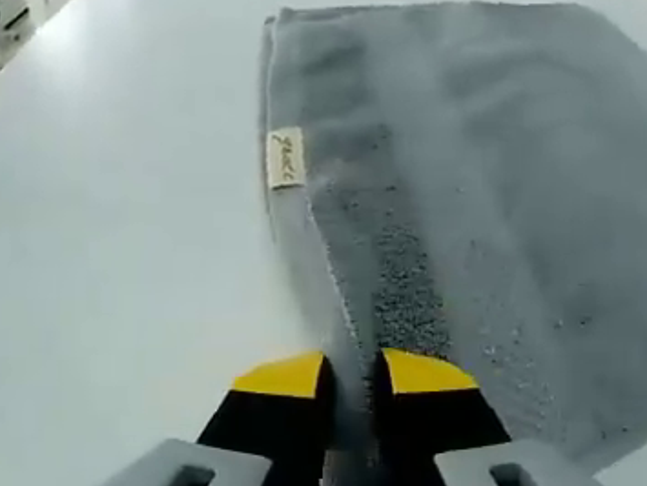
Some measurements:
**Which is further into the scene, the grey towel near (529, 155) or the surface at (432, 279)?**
grey towel near (529, 155)

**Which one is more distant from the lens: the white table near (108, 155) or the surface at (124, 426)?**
white table near (108, 155)

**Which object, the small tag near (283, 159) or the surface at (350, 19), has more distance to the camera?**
surface at (350, 19)

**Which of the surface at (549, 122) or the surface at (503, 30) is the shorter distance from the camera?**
surface at (549, 122)

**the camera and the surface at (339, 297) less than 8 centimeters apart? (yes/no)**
no

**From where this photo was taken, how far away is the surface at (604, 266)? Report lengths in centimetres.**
14

